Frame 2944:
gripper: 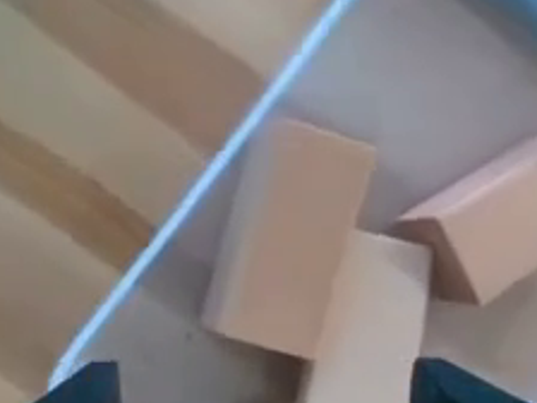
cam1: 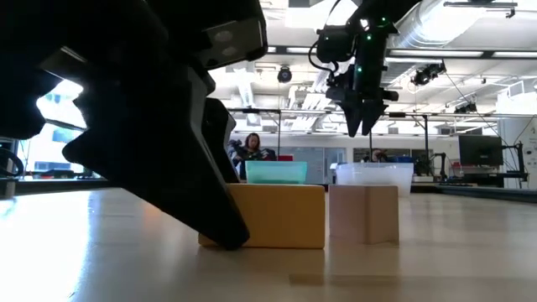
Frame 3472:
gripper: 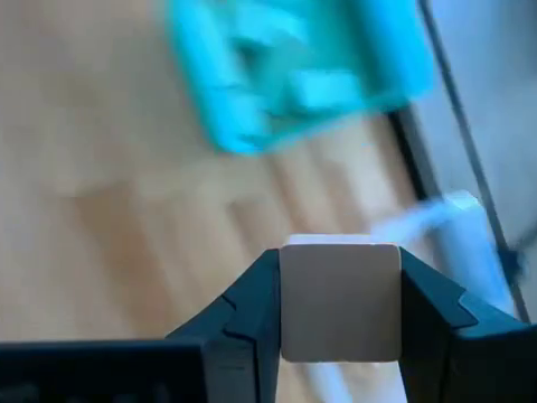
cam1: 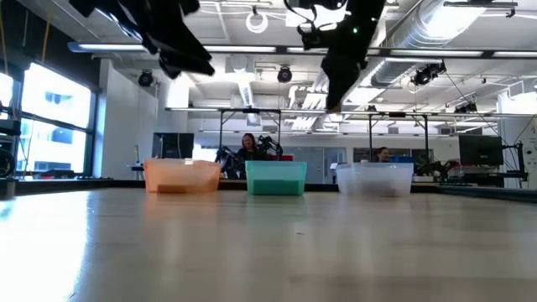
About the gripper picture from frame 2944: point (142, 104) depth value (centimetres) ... 23.4
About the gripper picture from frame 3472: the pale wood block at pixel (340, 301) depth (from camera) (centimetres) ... 8.6
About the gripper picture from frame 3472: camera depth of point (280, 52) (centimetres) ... 29.3
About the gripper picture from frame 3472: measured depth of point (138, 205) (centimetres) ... 25.0
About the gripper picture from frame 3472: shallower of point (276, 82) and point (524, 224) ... point (276, 82)
